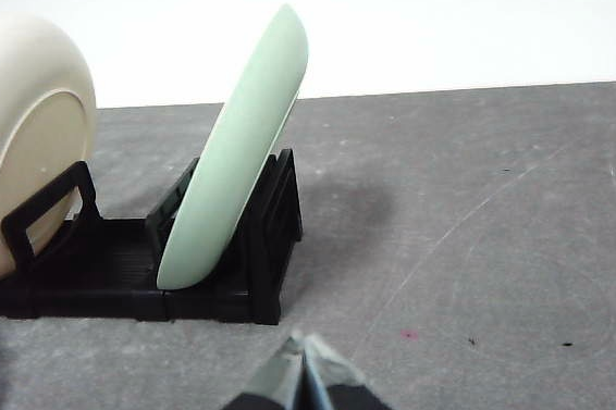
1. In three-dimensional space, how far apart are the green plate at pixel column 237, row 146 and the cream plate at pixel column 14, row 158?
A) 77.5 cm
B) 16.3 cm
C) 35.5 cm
B)
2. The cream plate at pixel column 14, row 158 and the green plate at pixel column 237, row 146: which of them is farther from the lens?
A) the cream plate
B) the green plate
A)
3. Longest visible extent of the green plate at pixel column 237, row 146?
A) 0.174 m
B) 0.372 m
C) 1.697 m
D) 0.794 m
A)
